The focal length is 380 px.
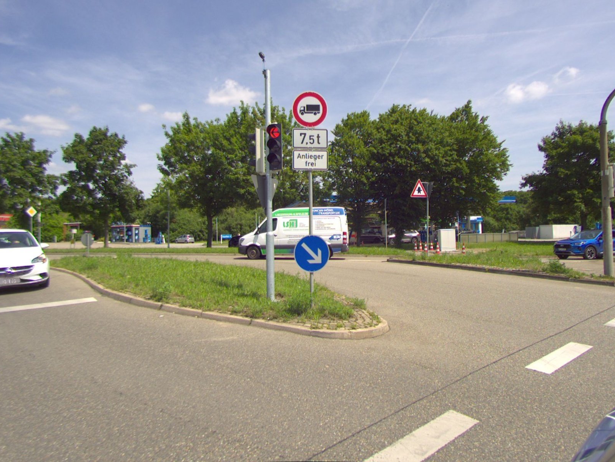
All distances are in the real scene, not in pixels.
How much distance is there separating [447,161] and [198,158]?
2235 centimetres

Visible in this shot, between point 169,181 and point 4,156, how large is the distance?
19.3 meters

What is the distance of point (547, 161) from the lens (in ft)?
139

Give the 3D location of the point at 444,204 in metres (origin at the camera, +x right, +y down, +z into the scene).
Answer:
(11.51, -2.13, 31.92)

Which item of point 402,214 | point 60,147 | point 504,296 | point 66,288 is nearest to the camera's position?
point 504,296

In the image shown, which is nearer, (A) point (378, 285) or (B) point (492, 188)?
(A) point (378, 285)

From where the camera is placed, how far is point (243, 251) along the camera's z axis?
1970cm

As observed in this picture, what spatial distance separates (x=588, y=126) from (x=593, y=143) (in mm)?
2930

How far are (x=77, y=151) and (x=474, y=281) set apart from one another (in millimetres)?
36306

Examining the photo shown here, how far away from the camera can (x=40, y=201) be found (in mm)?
38109

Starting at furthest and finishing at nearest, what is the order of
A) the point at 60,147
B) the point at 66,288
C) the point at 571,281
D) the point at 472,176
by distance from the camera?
the point at 60,147 → the point at 472,176 → the point at 571,281 → the point at 66,288

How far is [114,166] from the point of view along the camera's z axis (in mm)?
35537

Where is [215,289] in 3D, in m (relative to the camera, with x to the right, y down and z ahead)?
(-1.83, 1.11, 7.59)

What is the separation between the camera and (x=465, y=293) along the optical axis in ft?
28.1

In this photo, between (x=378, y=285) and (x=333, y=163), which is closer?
(x=378, y=285)

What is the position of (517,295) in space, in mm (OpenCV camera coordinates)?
(4575, 1357, 8294)

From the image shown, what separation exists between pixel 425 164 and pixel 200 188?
1851 cm

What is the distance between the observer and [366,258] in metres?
18.4

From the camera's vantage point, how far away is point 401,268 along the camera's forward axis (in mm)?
13890

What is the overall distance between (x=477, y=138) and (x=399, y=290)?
24066 millimetres

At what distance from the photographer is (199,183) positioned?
33642 mm

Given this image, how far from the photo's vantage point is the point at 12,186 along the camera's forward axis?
36.9 metres

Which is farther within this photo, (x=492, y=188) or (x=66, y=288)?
(x=492, y=188)
